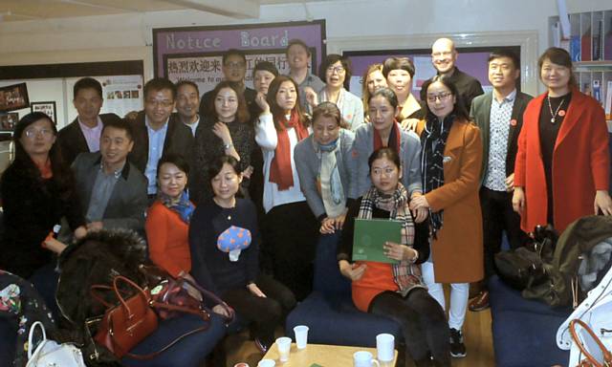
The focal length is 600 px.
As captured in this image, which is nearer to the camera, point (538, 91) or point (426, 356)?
point (426, 356)

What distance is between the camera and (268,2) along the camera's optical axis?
4973 millimetres

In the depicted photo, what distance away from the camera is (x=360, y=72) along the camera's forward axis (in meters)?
4.97

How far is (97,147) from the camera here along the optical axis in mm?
4215

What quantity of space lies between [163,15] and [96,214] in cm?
238

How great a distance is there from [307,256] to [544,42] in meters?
2.53

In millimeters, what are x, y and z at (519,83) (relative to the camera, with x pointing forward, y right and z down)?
(4641, 1654, -773)

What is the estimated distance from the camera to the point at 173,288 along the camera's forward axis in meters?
3.15

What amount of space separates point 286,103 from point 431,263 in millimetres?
1379

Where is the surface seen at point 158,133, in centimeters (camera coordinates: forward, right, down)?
(406, -100, -34)

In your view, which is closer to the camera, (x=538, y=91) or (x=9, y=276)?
(x=9, y=276)

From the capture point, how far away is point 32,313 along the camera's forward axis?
2.59 metres

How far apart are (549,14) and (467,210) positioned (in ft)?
6.89

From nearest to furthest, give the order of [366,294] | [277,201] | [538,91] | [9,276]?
[9,276]
[366,294]
[277,201]
[538,91]

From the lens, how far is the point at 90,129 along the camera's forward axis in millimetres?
4219

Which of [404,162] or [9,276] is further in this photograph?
[404,162]

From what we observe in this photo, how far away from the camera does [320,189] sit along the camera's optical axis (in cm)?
363

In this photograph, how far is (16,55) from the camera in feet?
19.0

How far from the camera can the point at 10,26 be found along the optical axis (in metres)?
5.77

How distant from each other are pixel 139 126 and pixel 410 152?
187cm

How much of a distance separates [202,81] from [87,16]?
128 cm

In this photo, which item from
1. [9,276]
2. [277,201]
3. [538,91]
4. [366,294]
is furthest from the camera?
[538,91]

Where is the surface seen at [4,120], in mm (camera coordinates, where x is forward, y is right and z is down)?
(5875, -2956, -614)
